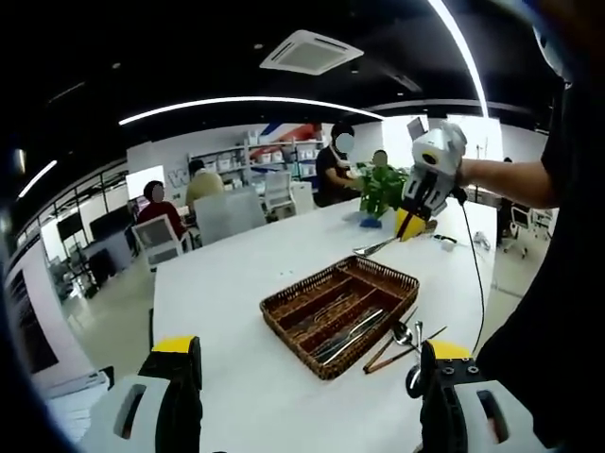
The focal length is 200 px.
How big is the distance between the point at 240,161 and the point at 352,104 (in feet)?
11.592

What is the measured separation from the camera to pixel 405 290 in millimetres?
514

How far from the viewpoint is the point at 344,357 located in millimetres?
309

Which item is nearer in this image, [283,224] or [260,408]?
[260,408]

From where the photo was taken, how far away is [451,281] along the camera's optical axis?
0.516 meters

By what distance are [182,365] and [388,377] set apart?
361 mm

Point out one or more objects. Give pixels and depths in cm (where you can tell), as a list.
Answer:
- green plant [381,189]: 83.1 cm
- metal fork [377,248]
- brown wicker basket [284,304]: 51.9 cm

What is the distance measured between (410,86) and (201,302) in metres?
4.907

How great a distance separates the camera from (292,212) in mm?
3321

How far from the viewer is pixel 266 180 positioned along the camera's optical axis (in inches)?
107.13

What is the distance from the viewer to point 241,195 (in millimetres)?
1251

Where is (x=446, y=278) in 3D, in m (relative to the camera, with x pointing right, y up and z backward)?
(0.427, -0.108, -0.535)

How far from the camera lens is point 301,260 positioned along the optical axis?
0.755 metres

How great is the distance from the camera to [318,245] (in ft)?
2.843

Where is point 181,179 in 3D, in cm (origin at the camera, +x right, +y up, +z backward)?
(-343.6, 171.3, -416.5)

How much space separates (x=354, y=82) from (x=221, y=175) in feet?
13.317

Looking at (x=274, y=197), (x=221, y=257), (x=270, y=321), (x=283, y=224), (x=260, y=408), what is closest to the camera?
(x=260, y=408)

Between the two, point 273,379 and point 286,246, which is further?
point 286,246
